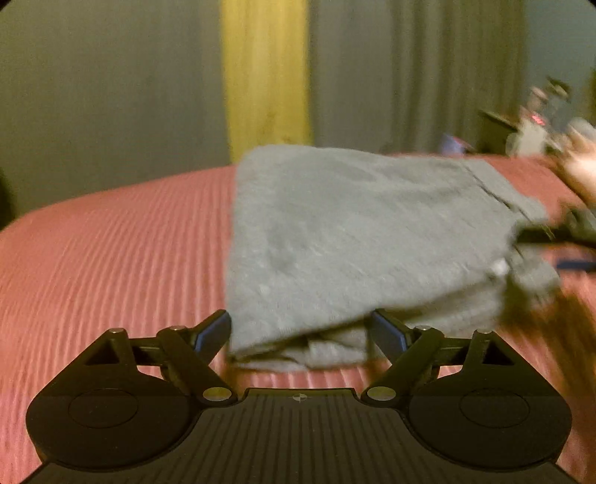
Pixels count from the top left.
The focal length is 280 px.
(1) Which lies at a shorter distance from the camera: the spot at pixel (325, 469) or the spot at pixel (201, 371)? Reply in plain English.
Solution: In this photo, of the spot at pixel (325, 469) and the spot at pixel (201, 371), the one closer to the camera is the spot at pixel (325, 469).
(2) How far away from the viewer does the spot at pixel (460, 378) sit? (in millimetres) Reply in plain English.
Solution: Seen from the camera, the spot at pixel (460, 378) lies at a depth of 59 mm.
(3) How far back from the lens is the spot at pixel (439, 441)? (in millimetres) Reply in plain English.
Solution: Seen from the camera, the spot at pixel (439, 441) lies at a depth of 41 mm.
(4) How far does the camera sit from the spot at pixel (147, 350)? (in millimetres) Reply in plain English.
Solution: Measured from the camera, the spot at pixel (147, 350) is 80 mm away.
